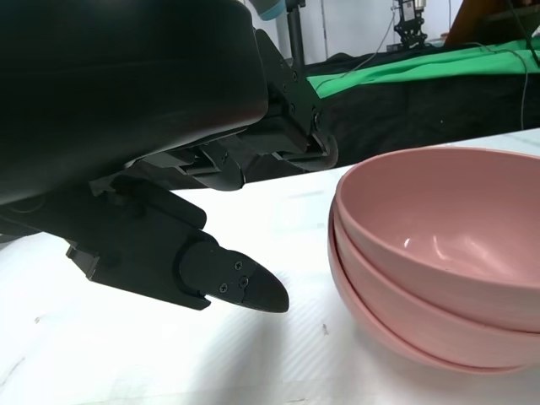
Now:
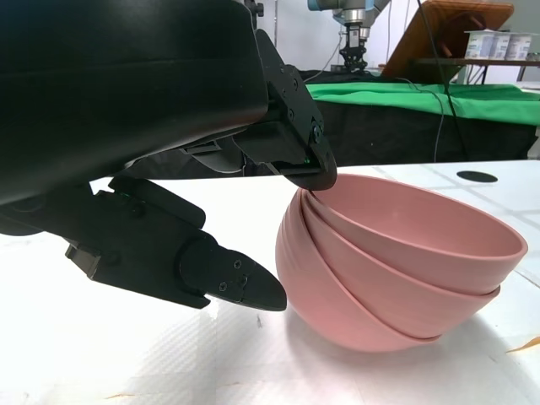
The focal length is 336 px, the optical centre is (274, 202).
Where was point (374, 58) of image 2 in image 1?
[434, 28]
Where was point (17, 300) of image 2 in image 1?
[93, 316]
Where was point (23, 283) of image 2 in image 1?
[98, 298]
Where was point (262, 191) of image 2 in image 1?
[323, 186]
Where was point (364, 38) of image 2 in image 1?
[421, 8]
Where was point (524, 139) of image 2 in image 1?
out of view
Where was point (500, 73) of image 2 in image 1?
out of view
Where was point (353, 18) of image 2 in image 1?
out of view
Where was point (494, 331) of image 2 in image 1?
out of view
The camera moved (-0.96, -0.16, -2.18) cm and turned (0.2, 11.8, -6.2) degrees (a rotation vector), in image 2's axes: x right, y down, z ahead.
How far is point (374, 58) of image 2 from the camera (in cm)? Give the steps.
Same point in image 1: (434, 28)
Lens distortion: small
Without the rotation = (434, 28) rotated by (-0.2, -11.8, 6.2) degrees = (372, 56)
Shift in x = 372 - 374 = -2 px, too small to triangulate
Depth by eye ≈ 170.8 cm
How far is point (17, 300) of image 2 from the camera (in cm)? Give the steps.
Same point in image 1: (93, 316)
Lens distortion: small
Without the rotation = (93, 316) rotated by (-0.2, -11.8, 6.2) degrees = (-23, 308)
Shift in x = -23 - 17 = -40 px
Pixels from centre = -23 - 274 = -297 px
Depth = (focal length * move right - pixels from centre * move ahead) / shift = (336 * (-0.96) - (-297) * (-2.18)) / (-40) = (-322.56 - 647.46) / (-40) = -970.02 / (-40) = 24.3 cm
